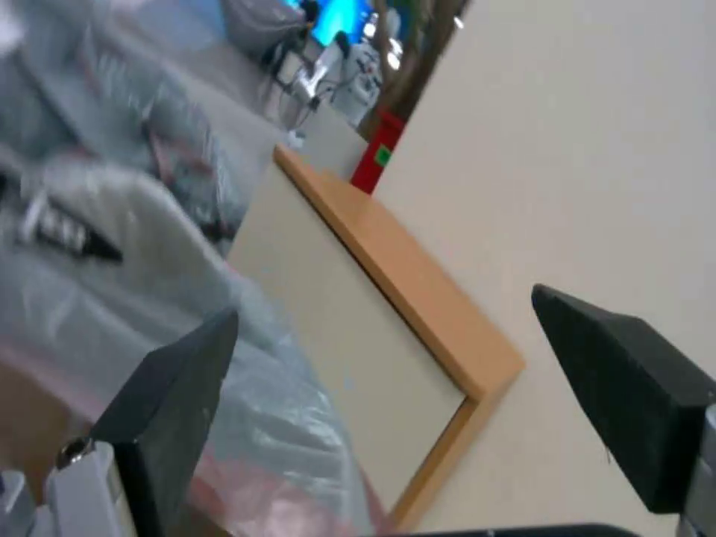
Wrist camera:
nearer the camera, the spot at 53,25 or the spot at 351,299 ... the spot at 351,299
depth at the spot at 632,147 ... 60 centimetres
pale wall (x, y) ... 566,134
